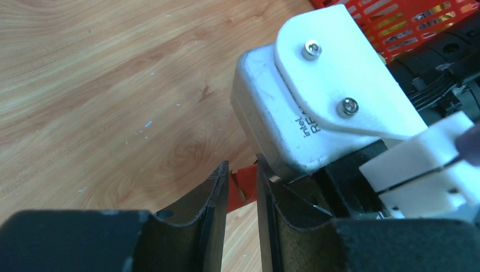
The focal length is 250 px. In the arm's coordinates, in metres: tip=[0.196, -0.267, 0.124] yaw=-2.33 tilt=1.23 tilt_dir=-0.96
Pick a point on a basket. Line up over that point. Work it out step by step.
Basket: at (399, 22)
Going straight down, the gripper lands at: (242, 167)
Offset right in the image ≈ 0.276 m
Offset up in the image ≈ 0.245 m
Image right, in the arm's axes = (cos(yaw), sin(yaw)) = (cos(-2.33), sin(-2.33)) = (-0.688, -0.725)
Image up, in the arm's axes = (-sin(yaw), cos(yaw)) = (0.725, -0.688)
Move = offset right · image right + offset up · image up = 0.276 · (-0.688, -0.725) + 0.245 · (0.725, -0.688) = (-0.012, -0.369) m
New position = tip + move = (0.196, -0.267) + (-0.012, -0.369) = (0.184, -0.636) m
Length of the move = √((-0.012)² + (-0.369)²) = 0.369 m
Lined up to begin with (within 0.02 m)? 0.369 ≥ 0.02, so no
